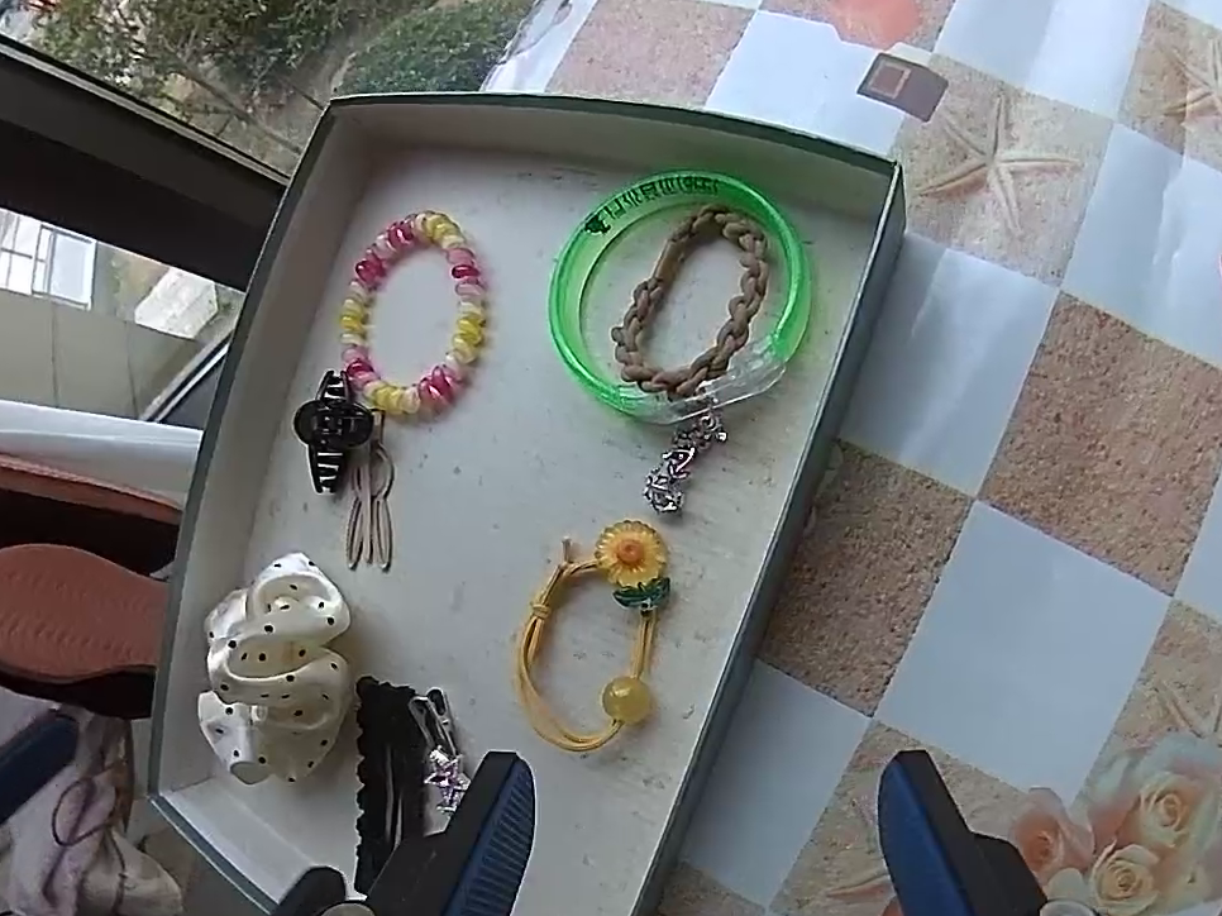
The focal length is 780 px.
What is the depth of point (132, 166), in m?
0.415
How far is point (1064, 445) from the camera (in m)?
0.197
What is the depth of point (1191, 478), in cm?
18.6
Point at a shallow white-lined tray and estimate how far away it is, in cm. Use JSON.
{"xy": [530, 462], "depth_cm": 23.6}
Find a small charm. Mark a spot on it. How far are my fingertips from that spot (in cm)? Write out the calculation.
Where the fingertips would meet: at (709, 789), depth ≈ 12.9 cm
Small charm: at (698, 434), depth ≈ 22.0 cm
Ahead = object depth − fingertip depth = 22.0 − 12.9 = 9.1 cm
Right of the fingertips ≈ -0.2 cm
Down from the fingertips ≈ -7.7 cm
Straight-line distance = √(ahead² + right² + down²) = √(9.1² + (-0.2)² + (-7.7)²) = 11.9 cm
